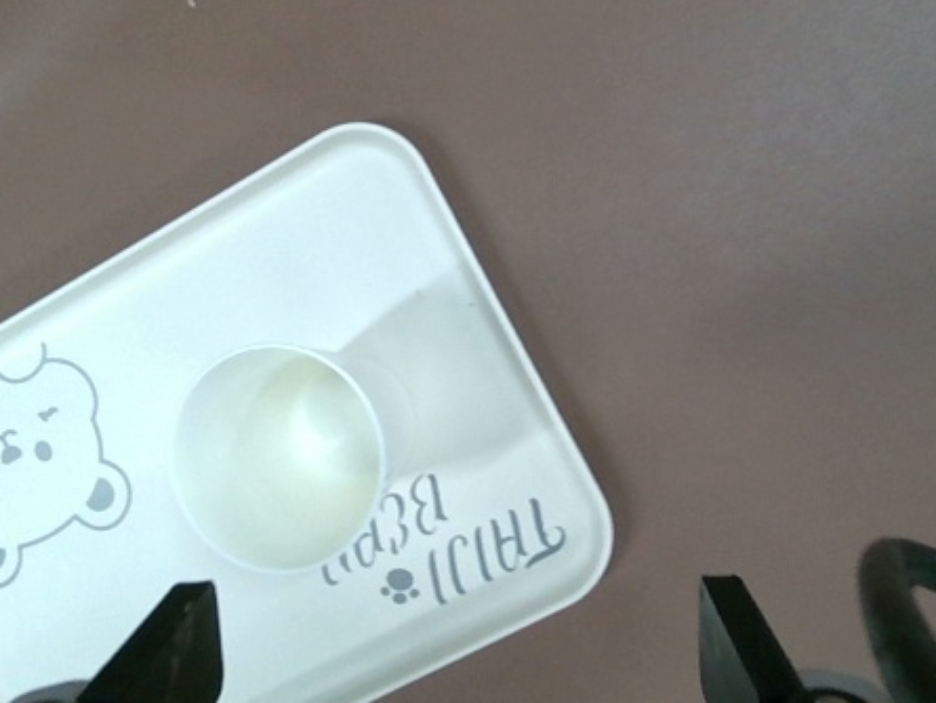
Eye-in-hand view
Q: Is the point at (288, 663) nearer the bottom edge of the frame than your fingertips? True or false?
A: true
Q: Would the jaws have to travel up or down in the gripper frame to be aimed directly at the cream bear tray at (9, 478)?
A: down
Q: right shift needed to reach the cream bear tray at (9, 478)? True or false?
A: false
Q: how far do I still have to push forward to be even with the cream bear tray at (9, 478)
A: ~208 mm
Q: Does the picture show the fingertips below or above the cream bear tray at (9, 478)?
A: below
